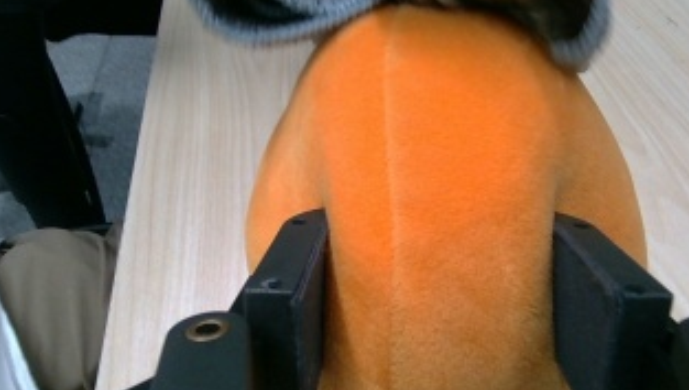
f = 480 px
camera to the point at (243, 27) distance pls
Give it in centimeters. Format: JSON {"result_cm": 13.2}
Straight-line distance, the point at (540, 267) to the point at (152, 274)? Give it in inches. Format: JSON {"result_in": 6.9}
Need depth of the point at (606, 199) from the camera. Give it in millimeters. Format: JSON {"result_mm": 105}
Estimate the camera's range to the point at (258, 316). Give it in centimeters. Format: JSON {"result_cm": 7.1}
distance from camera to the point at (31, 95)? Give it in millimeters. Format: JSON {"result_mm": 404}
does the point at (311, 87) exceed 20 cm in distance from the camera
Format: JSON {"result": false}
